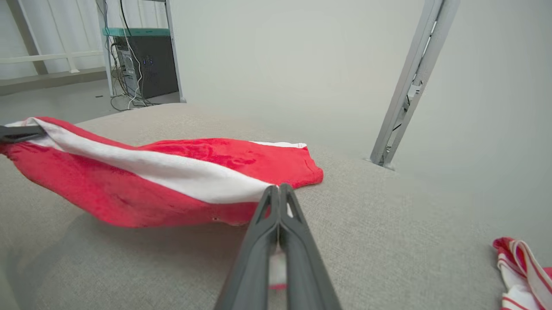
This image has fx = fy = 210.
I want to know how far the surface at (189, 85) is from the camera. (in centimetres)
103.3 cm

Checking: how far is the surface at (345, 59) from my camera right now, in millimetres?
634 mm

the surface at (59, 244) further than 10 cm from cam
Yes

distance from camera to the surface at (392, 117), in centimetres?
63.2 cm

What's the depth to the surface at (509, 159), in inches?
20.1 in

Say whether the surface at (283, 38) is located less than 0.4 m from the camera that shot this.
No

